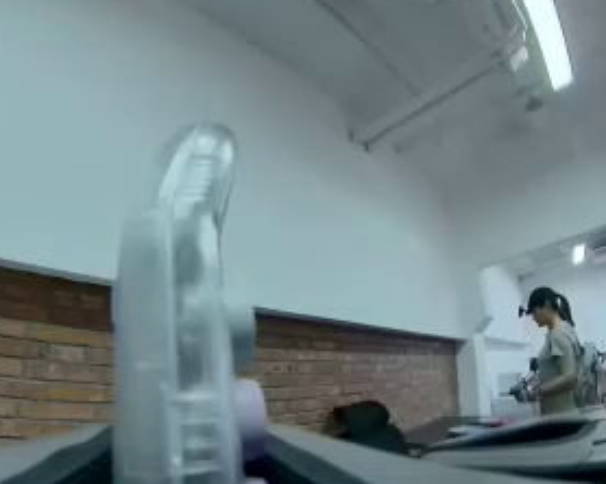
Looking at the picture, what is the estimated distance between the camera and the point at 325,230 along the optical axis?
1755mm

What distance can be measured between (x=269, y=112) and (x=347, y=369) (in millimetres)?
1431

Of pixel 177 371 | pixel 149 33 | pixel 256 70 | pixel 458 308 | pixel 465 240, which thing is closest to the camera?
pixel 177 371

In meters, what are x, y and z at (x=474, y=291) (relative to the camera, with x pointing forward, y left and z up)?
(3.380, -1.728, -0.457)

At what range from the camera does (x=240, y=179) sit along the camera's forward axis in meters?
1.377

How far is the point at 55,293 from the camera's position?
2.551 ft

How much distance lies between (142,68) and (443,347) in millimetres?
3114

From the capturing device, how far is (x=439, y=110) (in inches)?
89.67

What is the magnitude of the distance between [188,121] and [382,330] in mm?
1573

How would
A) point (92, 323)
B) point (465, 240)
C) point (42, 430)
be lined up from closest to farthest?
point (42, 430)
point (92, 323)
point (465, 240)

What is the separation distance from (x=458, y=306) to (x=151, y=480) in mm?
3549

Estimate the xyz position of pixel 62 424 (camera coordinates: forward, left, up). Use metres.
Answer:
(0.673, 0.643, -0.530)

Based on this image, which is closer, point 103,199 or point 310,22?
point 103,199

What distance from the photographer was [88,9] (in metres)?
1.048

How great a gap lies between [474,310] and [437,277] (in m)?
0.796

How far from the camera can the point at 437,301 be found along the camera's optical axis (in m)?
2.737

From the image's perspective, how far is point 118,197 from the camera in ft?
2.988

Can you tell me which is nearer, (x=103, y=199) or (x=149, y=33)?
(x=103, y=199)

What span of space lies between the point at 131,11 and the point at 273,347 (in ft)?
5.536

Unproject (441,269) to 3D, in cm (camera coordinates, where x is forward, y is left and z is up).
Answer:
(305.9, -123.9, -22.7)

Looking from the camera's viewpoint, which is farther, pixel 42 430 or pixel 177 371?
pixel 42 430

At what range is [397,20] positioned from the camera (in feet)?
6.930

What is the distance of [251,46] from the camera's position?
6.181 ft
